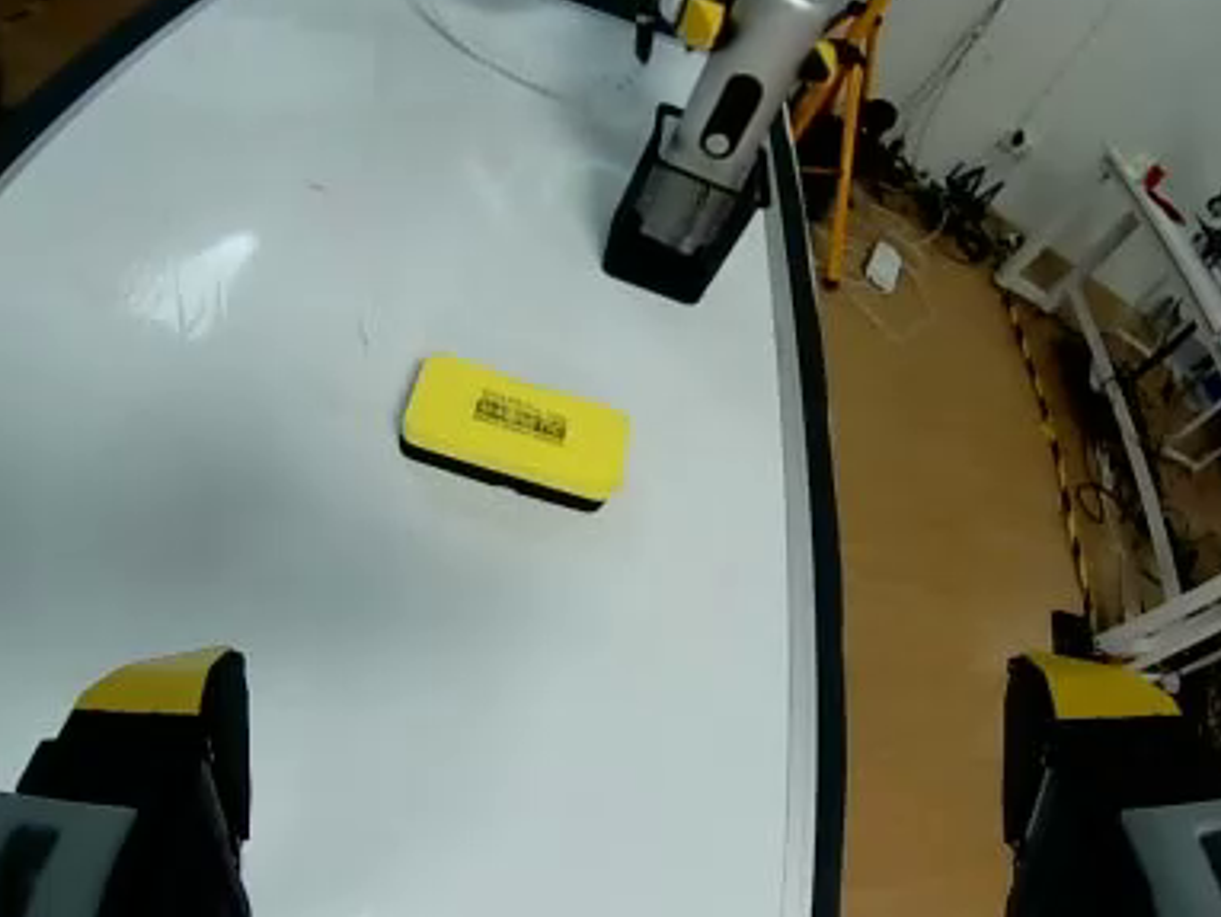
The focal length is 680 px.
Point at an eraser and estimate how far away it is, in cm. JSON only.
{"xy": [516, 432], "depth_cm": 33.0}
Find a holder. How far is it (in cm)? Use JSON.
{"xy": [676, 215], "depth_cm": 40.2}
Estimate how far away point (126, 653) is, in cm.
21.2
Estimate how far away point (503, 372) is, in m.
0.37
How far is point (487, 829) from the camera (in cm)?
23.0
